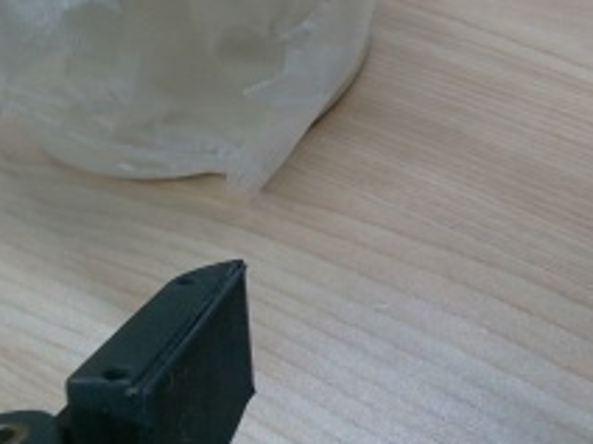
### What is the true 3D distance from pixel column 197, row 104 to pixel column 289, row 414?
I'd say 0.085 m.

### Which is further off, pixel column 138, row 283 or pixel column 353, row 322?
Farther: pixel column 138, row 283

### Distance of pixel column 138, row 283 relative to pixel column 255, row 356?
Approximately 0.045 m.

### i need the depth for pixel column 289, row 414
I'd say 0.149 m.

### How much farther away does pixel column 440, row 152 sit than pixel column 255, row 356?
by 0.026 m

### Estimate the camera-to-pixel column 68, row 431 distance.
It's 0.071 m away.

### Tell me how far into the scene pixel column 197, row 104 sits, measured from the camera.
Looks like 0.171 m.

